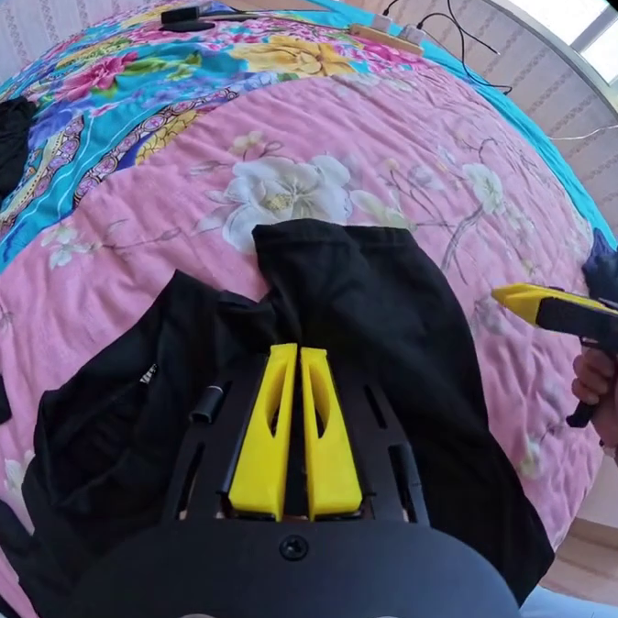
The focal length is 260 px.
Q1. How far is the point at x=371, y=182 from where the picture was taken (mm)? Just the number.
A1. 236

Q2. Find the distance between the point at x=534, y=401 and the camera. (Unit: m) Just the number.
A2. 0.22

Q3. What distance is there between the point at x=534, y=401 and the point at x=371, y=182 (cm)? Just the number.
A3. 30

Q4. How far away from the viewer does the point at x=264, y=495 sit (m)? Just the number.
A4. 0.05

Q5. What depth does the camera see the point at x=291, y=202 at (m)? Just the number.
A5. 0.21

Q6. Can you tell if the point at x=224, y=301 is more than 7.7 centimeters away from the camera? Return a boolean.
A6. True

